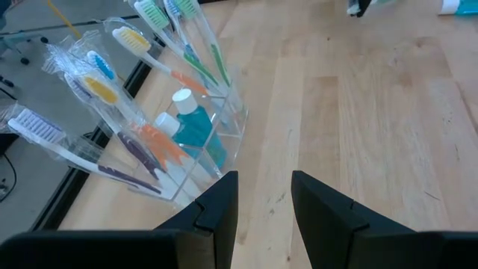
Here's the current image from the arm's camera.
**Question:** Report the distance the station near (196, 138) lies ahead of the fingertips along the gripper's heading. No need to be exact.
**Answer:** about 15 cm

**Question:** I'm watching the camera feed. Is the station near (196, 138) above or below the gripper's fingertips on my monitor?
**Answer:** above

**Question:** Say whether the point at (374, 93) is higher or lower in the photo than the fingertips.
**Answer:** higher

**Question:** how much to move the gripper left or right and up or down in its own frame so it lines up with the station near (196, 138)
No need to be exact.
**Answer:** left: 6 cm and down: 4 cm

